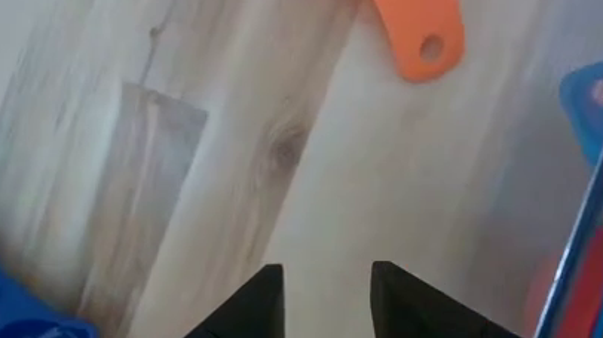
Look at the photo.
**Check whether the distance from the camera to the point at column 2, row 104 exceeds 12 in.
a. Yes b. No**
b

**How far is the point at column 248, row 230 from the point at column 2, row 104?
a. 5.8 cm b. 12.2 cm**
b

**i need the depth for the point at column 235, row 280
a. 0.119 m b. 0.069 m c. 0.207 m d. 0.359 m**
c

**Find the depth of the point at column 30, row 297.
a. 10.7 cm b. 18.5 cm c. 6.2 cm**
b

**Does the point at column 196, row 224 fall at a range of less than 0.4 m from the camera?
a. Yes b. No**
a

